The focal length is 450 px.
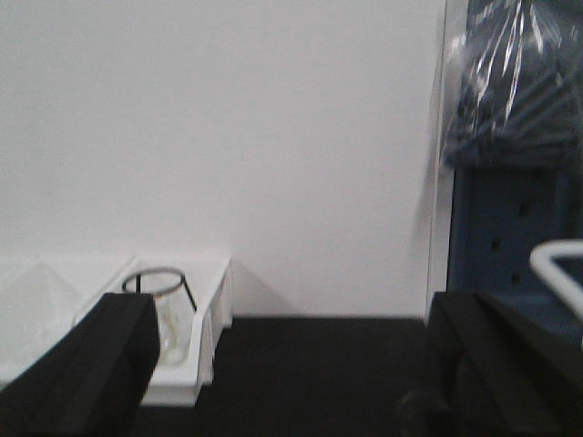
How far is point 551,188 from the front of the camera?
2.074 feet

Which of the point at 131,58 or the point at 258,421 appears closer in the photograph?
the point at 258,421

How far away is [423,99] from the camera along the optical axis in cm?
64.2

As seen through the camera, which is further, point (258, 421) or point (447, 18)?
point (447, 18)

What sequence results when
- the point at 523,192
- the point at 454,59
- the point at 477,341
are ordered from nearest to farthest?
the point at 477,341
the point at 454,59
the point at 523,192

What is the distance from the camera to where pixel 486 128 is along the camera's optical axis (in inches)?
21.91

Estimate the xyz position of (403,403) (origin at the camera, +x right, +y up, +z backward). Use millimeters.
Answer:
(138, -246, -560)

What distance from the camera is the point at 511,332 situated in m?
0.092

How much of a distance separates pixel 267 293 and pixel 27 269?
36.7 cm

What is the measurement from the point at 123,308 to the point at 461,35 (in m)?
0.602

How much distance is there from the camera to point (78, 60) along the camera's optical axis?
25.59 inches

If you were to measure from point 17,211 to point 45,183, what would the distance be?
0.070 metres

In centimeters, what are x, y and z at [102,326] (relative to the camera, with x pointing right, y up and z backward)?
(-4.0, -2.6, -9.7)

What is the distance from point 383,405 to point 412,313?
20.5cm

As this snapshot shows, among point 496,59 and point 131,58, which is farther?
point 131,58

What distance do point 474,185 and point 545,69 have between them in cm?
16.8

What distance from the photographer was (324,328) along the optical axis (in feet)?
2.331

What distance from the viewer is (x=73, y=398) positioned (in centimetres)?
7.7

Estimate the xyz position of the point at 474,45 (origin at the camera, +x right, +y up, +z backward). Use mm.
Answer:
(233, 203, -581)

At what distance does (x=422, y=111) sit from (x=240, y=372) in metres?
0.445

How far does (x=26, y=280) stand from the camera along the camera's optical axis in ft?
2.250

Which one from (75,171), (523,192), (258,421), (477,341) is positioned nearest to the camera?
(477,341)

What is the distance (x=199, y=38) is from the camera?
0.634m
